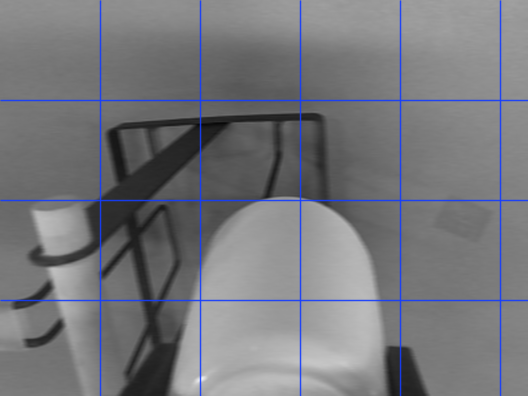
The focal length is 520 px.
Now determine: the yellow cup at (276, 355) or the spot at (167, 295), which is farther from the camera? It would be the spot at (167, 295).
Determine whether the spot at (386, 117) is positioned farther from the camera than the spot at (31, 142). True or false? False
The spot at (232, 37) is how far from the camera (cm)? It's 29.5cm away.
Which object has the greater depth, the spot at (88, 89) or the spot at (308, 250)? The spot at (88, 89) lies farther out.
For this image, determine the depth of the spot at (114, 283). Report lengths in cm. About 37.0cm from the camera.
